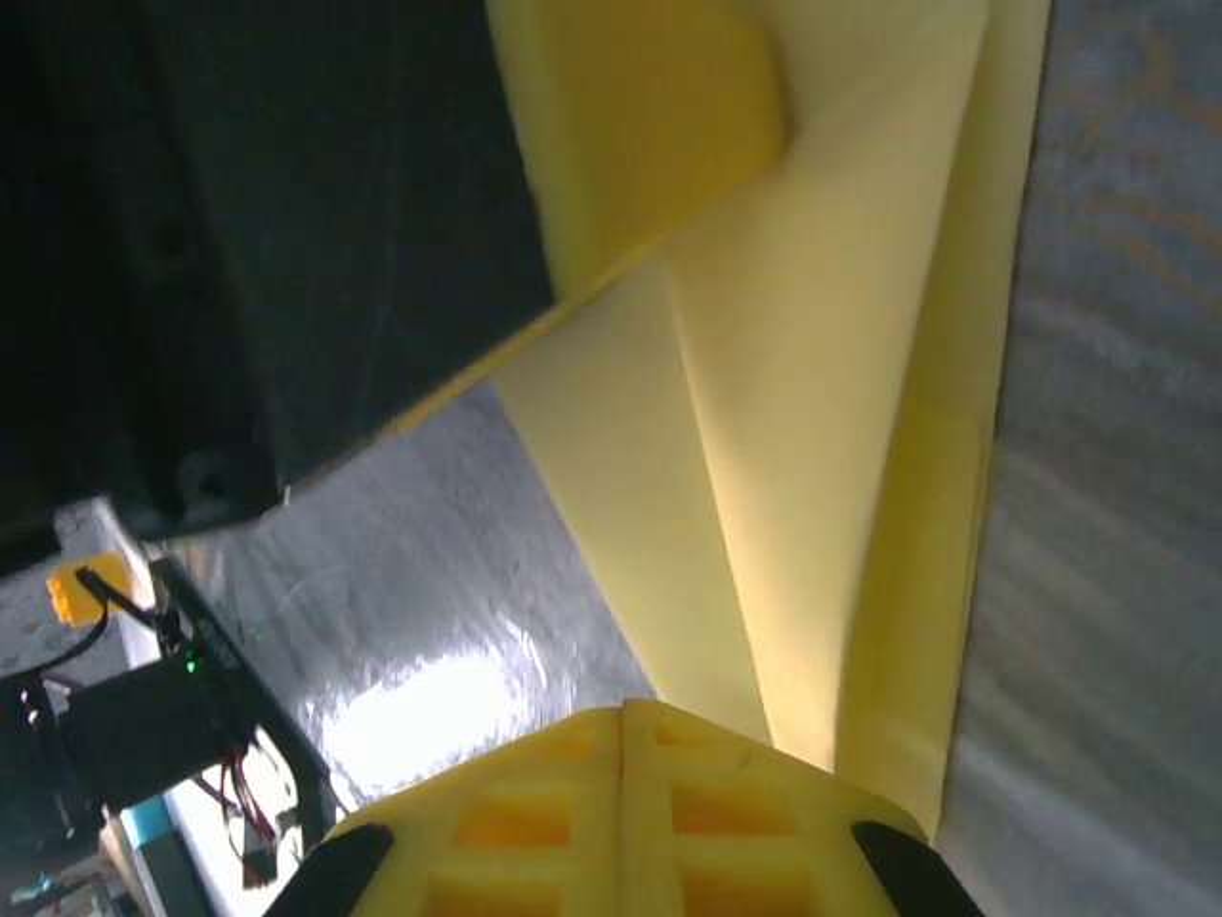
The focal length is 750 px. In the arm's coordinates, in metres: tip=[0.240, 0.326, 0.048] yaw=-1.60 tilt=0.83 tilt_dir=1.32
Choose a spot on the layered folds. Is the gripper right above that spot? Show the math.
Layered folds: pixel (821, 478)
Spot straight below the gripper: (772, 648)
Error right in the picture: about 0.007 m
Error up in the picture: about 0.028 m
Picture right, in the arm's axes = (cos(yaw), sin(yaw)) = (cos(-1.60), sin(-1.60)) = (-0.029, -1.000)
Picture up, in the arm's axes = (-sin(yaw), cos(yaw)) = (1.000, -0.029)
Move = error right * picture right + error up * picture up = 0.007 * (-0.029, -1.000) + 0.028 * (1.000, -0.029) = (0.028, -0.008) m
New position = tip + move = (0.240, 0.326) + (0.028, -0.008) = (0.268, 0.318) m
Length of the move = sqrt(0.028^2 + (-0.008)^2) = 0.029 m
Lined up (within 0.02 m)? 0.029 >= 0.02, so no
